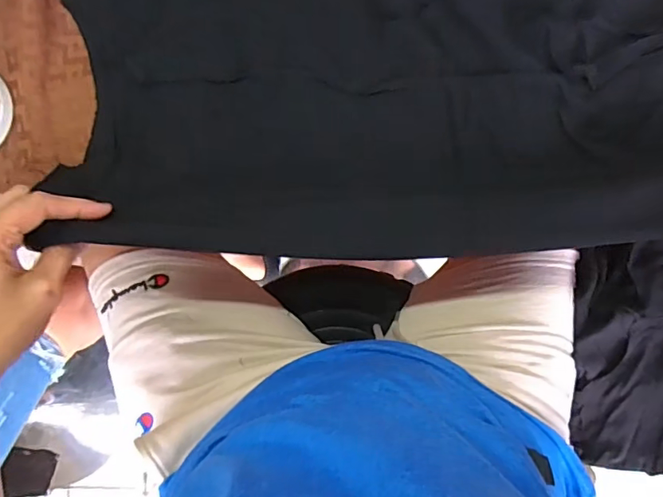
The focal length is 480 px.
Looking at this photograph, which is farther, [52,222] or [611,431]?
[611,431]

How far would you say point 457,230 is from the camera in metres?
0.386

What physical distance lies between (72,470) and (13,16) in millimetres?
941

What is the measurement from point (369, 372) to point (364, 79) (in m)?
0.249

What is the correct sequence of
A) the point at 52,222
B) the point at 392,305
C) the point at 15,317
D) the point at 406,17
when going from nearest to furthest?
1. the point at 15,317
2. the point at 52,222
3. the point at 406,17
4. the point at 392,305

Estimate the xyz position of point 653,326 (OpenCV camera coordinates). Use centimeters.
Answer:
(33.3, 8.0, 47.6)

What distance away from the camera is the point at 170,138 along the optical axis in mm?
387

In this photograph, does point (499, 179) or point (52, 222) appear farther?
point (499, 179)

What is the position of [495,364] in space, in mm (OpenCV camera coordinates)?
(165, 115, 474)

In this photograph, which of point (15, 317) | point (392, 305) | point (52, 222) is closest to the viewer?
point (15, 317)

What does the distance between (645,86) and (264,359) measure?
428 mm

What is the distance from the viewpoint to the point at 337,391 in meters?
0.413

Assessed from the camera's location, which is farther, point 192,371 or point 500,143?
point 192,371

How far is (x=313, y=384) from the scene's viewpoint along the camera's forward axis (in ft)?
1.414

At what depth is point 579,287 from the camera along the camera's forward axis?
1.610 feet

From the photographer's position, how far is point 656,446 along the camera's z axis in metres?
0.489

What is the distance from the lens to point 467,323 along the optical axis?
1.646ft

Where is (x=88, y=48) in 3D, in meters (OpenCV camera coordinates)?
(-0.193, -0.162, 0.400)

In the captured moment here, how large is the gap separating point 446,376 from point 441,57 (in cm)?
28.3

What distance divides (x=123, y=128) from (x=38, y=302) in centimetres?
14.3

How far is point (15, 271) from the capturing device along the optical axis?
316 mm

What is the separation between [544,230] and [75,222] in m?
0.346

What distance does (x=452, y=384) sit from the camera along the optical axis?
44.1cm
